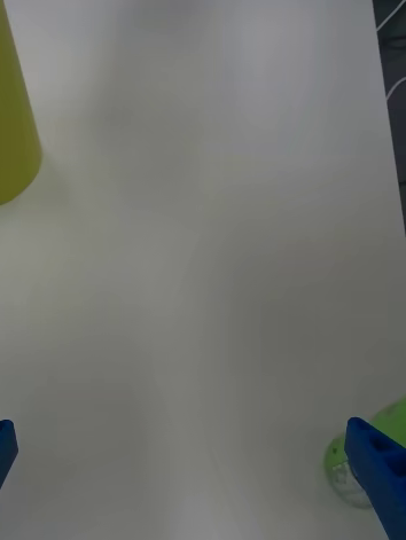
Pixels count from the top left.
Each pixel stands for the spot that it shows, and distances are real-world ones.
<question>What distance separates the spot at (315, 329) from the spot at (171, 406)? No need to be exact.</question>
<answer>It comes to 6 inches.</answer>
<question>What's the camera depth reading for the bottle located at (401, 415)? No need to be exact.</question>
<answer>Maybe 10 inches.</answer>
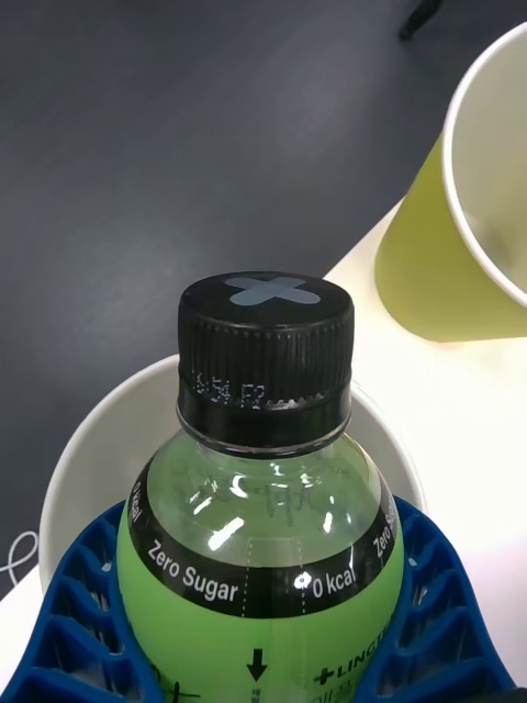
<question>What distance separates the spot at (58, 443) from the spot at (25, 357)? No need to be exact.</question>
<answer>It comes to 10 inches.</answer>
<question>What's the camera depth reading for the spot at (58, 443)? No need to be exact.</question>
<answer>Maybe 48 inches.</answer>
